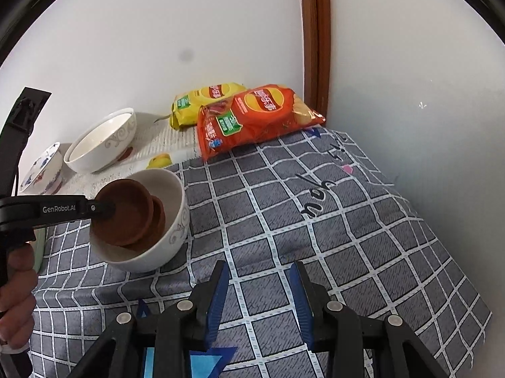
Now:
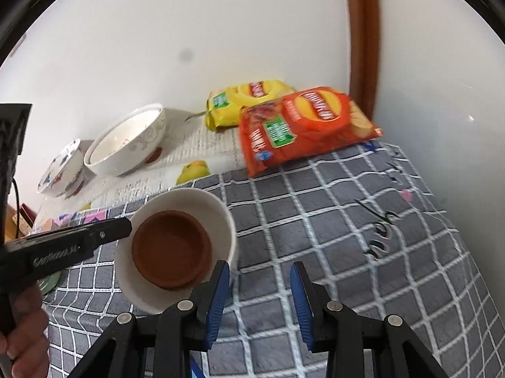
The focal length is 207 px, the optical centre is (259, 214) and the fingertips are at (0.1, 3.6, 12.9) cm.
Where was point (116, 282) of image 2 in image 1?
[90, 259]
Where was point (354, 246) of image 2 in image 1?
[292, 208]
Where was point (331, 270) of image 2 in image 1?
[269, 227]
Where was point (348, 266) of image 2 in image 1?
[285, 224]
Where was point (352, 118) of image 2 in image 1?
[295, 107]
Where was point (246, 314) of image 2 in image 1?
[196, 268]
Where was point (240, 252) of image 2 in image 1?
[193, 221]
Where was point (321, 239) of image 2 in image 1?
[262, 205]
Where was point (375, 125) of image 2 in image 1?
[320, 114]
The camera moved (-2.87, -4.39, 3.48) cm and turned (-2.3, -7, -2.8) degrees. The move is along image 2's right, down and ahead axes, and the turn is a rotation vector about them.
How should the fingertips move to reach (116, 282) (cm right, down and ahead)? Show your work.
In image 1: (90, 259)
Lens distortion: too large to triangulate
Depth: about 20.9 cm
Right of the camera: about -18.4 cm
Down from the camera: about 8.8 cm
From the fingertips = (right, down, depth) - fingertips = (-18.4, 8.8, 20.9) - (0.1, 3.6, 12.9) = (-18.5, 5.2, 8.0) cm
Between the fingers? no
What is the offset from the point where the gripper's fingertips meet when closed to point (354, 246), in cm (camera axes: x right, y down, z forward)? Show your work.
In image 1: (292, 208)
Lens distortion: too large to triangulate
Depth: about 18.0 cm
Right of the camera: about 9.0 cm
Down from the camera: about 3.0 cm
From the fingertips = (right, down, depth) - fingertips = (9.0, 3.0, 18.0) - (0.1, 3.6, 12.9) = (8.9, -0.6, 5.1) cm
Between the fingers? no
